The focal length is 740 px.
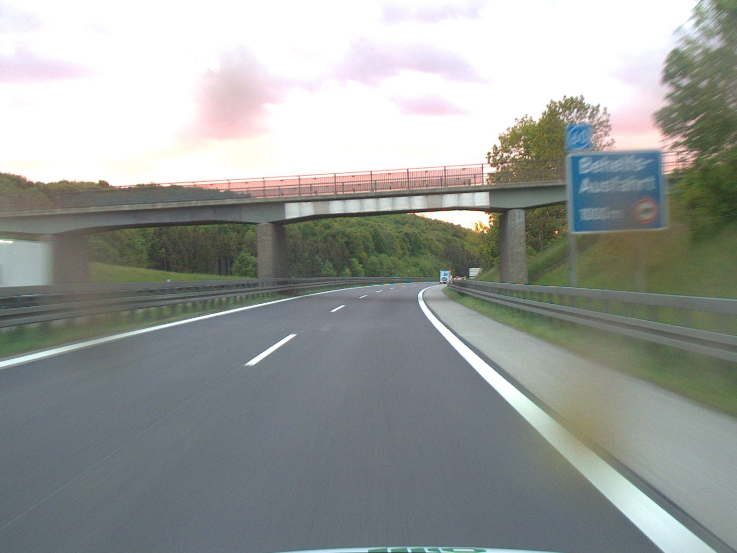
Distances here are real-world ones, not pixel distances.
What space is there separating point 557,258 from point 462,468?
46157 mm

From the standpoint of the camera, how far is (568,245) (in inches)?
1994

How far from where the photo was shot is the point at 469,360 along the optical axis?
13.6 meters

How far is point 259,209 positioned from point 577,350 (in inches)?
1346

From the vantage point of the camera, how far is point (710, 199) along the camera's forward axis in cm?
2518

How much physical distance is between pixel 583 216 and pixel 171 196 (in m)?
33.6

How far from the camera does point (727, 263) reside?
19932 millimetres

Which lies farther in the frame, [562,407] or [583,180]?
[583,180]

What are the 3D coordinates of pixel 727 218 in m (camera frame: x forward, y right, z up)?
(25.21, 12.30, 1.91)

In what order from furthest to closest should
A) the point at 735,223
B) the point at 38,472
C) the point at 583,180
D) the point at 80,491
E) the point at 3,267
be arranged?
the point at 3,267 > the point at 735,223 > the point at 583,180 > the point at 38,472 > the point at 80,491

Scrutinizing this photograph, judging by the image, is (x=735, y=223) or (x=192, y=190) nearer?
(x=735, y=223)

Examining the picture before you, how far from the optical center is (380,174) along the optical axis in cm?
4534

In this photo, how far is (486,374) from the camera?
1163 centimetres

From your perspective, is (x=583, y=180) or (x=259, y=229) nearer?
(x=583, y=180)

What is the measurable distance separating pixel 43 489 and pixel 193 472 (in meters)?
1.05

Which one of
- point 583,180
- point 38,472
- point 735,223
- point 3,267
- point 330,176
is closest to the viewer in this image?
point 38,472

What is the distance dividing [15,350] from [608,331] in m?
11.7

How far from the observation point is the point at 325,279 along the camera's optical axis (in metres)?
68.8

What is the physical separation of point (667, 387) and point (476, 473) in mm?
5339

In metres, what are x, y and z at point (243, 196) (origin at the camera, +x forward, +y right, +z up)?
(46.65, -7.77, 4.77)

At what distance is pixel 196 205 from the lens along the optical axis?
46.8 metres

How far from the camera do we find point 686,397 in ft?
30.7

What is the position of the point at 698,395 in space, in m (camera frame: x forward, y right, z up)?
(9.28, 4.16, -1.42)
